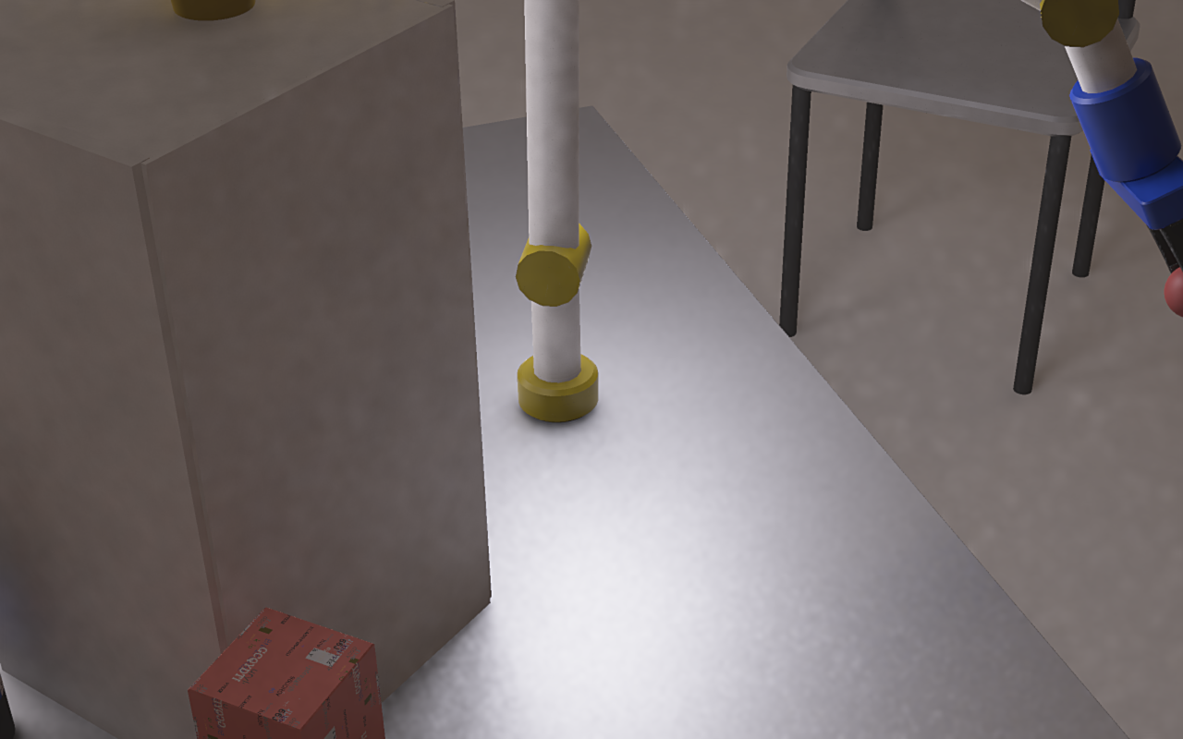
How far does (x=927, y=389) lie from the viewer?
2624mm

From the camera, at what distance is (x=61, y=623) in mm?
1173

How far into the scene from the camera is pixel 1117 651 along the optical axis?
84.39 inches

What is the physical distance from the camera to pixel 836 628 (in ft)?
4.234

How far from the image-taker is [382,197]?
1.051 m

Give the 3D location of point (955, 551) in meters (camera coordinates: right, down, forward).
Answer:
(0.287, 0.144, 1.362)

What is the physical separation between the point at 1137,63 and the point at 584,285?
60.6 centimetres

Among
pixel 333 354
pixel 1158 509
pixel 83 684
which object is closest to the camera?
pixel 333 354

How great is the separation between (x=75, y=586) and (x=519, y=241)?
752mm

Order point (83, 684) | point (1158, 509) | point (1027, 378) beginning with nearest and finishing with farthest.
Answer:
point (83, 684) → point (1158, 509) → point (1027, 378)

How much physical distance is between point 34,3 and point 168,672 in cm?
43.1

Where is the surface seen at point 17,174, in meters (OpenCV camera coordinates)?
(-0.314, -0.107, 0.941)

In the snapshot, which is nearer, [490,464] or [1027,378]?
[490,464]

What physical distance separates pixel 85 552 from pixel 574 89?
0.525m

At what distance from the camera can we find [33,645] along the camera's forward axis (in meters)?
1.215

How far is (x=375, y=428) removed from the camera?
3.677 feet

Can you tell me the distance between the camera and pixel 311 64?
98.0cm

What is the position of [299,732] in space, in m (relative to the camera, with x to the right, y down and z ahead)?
(-0.159, 0.198, 0.940)

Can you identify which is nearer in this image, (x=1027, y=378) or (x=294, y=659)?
(x=294, y=659)

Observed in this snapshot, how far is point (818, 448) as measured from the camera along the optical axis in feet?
4.848

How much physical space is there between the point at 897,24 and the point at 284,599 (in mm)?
1800

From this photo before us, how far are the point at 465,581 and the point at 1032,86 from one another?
4.833 ft

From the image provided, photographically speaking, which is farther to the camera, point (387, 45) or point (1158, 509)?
point (1158, 509)
